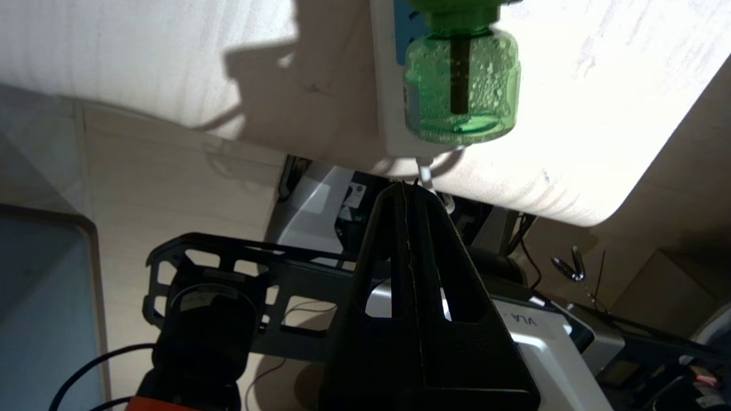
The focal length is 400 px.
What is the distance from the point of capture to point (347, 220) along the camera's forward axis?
3.023 feet

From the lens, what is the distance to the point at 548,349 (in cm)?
44.8

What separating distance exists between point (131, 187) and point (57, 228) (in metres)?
0.24

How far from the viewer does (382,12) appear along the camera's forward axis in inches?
8.77

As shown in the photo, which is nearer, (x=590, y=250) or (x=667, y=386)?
(x=667, y=386)

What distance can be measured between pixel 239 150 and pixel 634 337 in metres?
0.88

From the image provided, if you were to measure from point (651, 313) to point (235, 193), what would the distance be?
1.20m

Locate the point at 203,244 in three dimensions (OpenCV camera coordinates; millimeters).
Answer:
(-162, 39, 405)

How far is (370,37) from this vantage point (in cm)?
24.1

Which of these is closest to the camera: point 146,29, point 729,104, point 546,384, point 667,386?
point 146,29

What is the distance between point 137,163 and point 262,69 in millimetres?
879

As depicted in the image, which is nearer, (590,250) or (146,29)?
(146,29)

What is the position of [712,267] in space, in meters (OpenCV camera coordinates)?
(0.989, 0.177, 1.112)

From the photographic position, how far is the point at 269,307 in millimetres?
449

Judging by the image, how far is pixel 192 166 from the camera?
3.265 feet

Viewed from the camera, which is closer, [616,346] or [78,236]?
[616,346]

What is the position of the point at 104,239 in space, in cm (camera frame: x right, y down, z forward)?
(-70.6, 9.2, 109.6)

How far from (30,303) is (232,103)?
989 mm

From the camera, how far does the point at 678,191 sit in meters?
1.00

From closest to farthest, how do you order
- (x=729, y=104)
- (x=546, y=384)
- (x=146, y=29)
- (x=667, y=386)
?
(x=146, y=29), (x=546, y=384), (x=667, y=386), (x=729, y=104)

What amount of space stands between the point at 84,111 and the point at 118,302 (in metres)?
0.63

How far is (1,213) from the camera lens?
1014 mm

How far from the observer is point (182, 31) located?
0.23 metres
